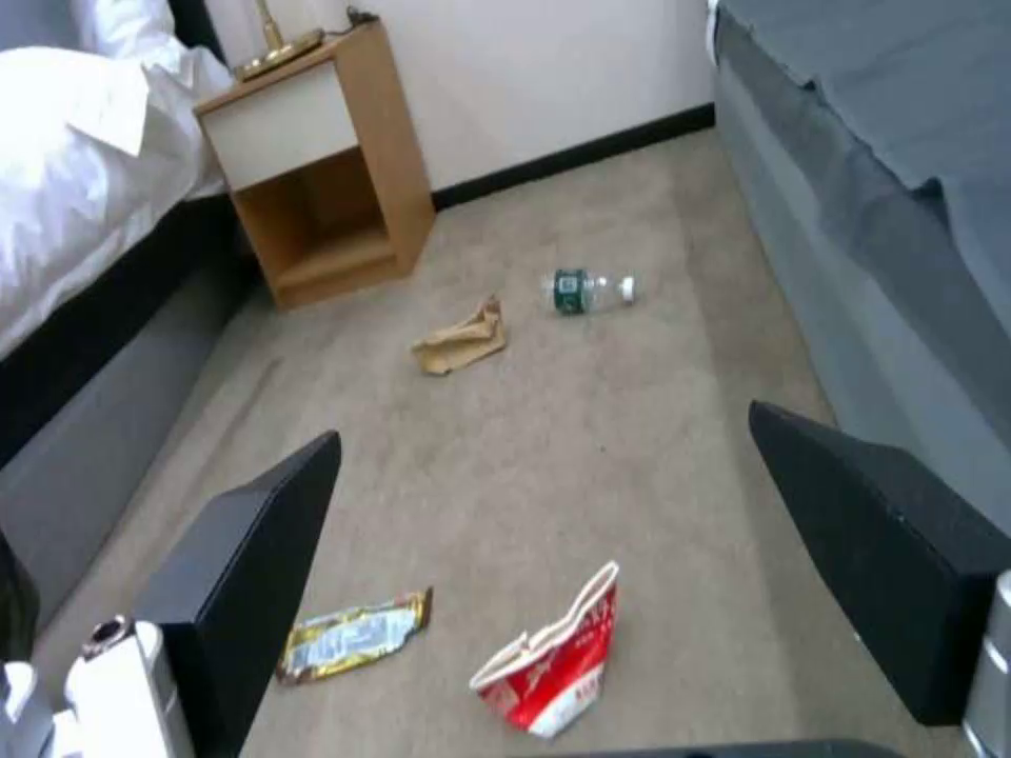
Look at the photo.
Input: Is the snack wrapper at (538, 682) nearer the camera than the nightstand at (314, 140), or is it the reverse?
Output: the snack wrapper
Input: From this photo, how wide is the nightstand at (314, 140)?
Output: 48.6 cm
